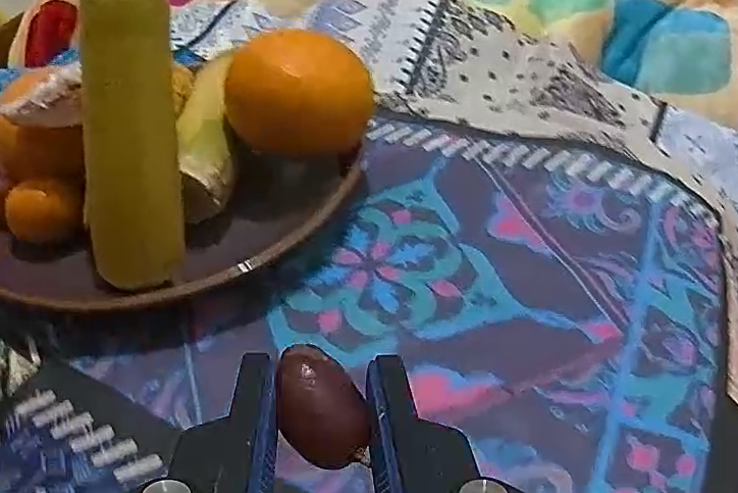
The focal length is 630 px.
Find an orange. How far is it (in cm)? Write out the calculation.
Position in the image: (295, 89)
Edge pixels: (225, 93), (373, 93)
Size in the image = 373 − 225 = 148 px
Physical size ≈ 5.9 cm
Distance = focal length × physical size / size in the image = 630 × 5.9 / 148 = 25.1 cm
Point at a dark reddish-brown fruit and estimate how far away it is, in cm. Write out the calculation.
Position in the image: (318, 402)
Edge pixels: (322, 351), (322, 467)
Size in the image = 467 − 351 = 116 px
Physical size ≈ 2.2 cm
Distance = focal length × physical size / size in the image = 630 × 2.2 / 116 = 11.9 cm
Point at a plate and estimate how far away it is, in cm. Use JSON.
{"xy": [283, 199], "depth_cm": 26.2}
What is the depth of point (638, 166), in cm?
26.4
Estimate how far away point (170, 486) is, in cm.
7.8
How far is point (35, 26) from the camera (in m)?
0.755
